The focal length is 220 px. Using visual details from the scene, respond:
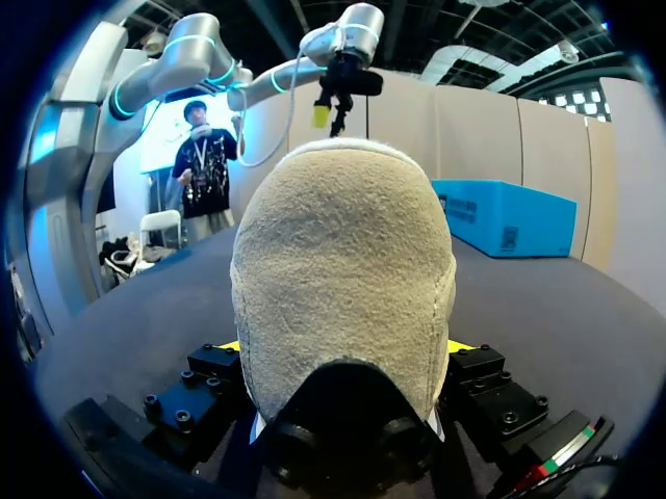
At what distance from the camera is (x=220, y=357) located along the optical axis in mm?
71

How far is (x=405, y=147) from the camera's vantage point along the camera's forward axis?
152.9 centimetres

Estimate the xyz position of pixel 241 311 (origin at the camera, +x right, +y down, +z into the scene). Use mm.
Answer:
(-35, 18, 64)

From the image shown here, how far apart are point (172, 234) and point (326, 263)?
2199mm

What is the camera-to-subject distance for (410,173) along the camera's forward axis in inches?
2.60

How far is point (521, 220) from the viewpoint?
1.036ft

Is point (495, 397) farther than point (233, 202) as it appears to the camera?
No

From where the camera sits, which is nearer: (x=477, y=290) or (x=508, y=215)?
(x=477, y=290)

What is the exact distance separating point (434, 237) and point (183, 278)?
32.8cm

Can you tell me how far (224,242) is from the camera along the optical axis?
1.432 ft

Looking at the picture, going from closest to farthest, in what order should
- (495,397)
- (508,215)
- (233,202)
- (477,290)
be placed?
(495,397) → (477,290) → (508,215) → (233,202)

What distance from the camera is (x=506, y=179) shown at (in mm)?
1464

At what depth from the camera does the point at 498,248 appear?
0.335 metres

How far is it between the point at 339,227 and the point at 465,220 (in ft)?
1.536

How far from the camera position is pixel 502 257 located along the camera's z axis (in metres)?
0.339

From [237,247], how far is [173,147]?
2215 mm

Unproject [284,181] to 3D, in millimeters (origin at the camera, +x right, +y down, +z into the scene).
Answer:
(-20, -23, 63)

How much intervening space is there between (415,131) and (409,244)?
1.838 metres

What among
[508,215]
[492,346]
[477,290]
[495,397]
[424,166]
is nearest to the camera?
[495,397]

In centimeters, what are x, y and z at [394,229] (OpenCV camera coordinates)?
(1.4, -0.8, 6.2)

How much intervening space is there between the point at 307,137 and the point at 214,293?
69.82 inches

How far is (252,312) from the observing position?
2.47 inches

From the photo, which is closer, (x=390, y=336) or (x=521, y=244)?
(x=390, y=336)
